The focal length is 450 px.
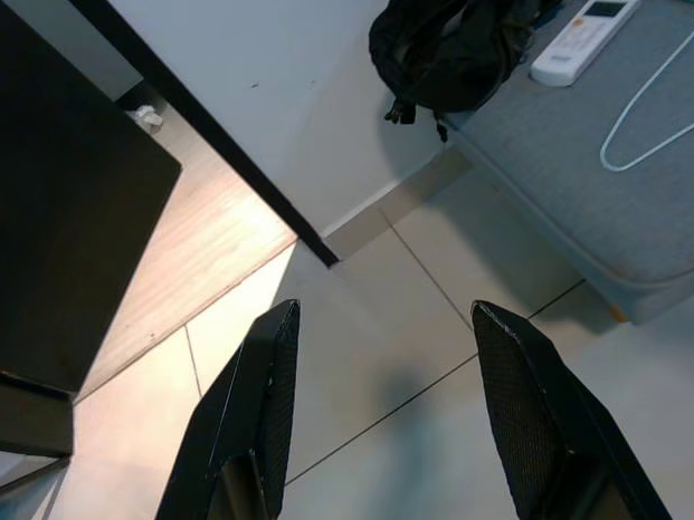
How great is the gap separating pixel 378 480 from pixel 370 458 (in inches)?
1.55

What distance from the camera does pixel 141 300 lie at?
1353 millimetres

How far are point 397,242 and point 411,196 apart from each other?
110 millimetres

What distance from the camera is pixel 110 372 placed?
125.6 centimetres

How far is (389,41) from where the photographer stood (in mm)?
598

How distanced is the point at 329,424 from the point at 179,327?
554 mm

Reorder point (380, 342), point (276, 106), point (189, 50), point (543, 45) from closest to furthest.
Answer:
1. point (543, 45)
2. point (189, 50)
3. point (276, 106)
4. point (380, 342)

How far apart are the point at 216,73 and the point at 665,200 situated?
2.099 ft

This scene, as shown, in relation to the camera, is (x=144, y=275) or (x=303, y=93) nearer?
(x=303, y=93)

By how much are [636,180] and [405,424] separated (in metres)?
0.570

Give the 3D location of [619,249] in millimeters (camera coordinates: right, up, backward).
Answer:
(253, 10, -417)

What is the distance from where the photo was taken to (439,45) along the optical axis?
52.0cm

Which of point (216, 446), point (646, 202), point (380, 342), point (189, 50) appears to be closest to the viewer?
point (216, 446)

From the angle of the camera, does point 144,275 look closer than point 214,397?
No

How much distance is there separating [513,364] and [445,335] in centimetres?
81.0

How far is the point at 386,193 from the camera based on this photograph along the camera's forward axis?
1000mm

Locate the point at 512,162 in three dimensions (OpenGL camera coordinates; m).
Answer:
(0.192, 0.114, -0.524)

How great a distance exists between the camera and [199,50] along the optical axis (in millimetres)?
690

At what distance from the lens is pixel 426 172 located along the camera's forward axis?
1.003 m

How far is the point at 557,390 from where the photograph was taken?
0.076m

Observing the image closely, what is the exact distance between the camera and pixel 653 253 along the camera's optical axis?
1.325ft

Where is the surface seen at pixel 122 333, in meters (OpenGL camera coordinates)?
(-0.651, -0.212, -1.317)
